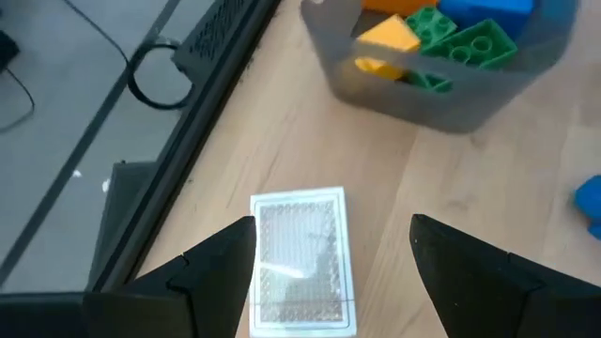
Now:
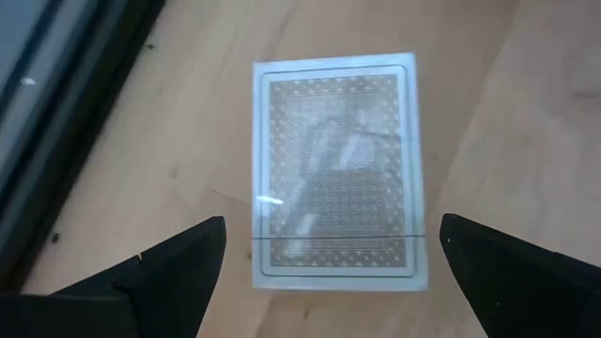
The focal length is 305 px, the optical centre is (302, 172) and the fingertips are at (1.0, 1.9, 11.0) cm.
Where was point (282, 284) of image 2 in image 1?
[267, 333]
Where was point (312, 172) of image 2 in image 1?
[284, 261]
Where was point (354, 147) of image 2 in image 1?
[309, 245]
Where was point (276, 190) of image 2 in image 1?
[264, 273]
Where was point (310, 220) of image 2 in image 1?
[284, 291]
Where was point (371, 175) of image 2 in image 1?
[319, 262]
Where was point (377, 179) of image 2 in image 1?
[323, 265]
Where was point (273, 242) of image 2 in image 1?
[262, 306]
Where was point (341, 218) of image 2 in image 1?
[303, 290]
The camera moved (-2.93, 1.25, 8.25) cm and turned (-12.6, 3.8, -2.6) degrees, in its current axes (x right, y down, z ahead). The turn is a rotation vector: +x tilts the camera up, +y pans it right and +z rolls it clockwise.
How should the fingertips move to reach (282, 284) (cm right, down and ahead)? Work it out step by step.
Same point in image 1: (267, 333)
Lens distortion: small
Corrected for the turn = (267, 333) rotated by (12.6, -3.8, 2.6) degrees = (245, 254)
Parallax in x = 245 - 282 = -37 px
Pixels from centre = 245 - 302 = -57 px
Depth = (focal length · move right - pixels from centre · move ahead) / parallax = (305 · (-2.93) - (-57) · 8.25) / (-37) = (-893.65 - (-470.25)) / (-37) = -423.4 / (-37) = 11.4 cm
Right of the camera = (x - centre x) · depth / focal length = (282 - 302) · 11.4 / 305 = -0.7 cm
Down from the camera = (y - centre y) · depth / focal length = (284 - 172) · 11.4 / 305 = 4.2 cm
From the fingertips = (right, down, depth) - fingertips = (-0.7, 4.2, 11.4) - (1.0, 1.9, 11.0) = (-1.7, 2.3, 0.4) cm
Between the fingers? no
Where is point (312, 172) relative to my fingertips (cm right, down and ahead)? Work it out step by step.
Same point in image 1: (284, 261)
Lens distortion: small
Corrected for the turn = (284, 261) rotated by (12.6, -3.8, 2.6) degrees = (262, 191)
Parallax in x = 262 - 312 = -50 px
Pixels from centre = 262 - 302 = -40 px
Depth = (focal length · move right - pixels from centre · move ahead) / parallax = (305 · (-2.93) - (-40) · 8.25) / (-50) = (-893.65 - (-330)) / (-50) = -563.65 / (-50) = 11.3 cm
Right of the camera = (x - centre x) · depth / focal length = (312 - 302) · 11.3 / 305 = 0.4 cm
Down from the camera = (y - centre y) · depth / focal length = (172 - 172) · 11.3 / 305 = 0.0 cm
From the fingertips = (right, down, depth) - fingertips = (0.4, 0.0, 11.3) - (1.0, 1.9, 11.0) = (-0.6, -1.9, 0.3) cm
Between the fingers? maybe
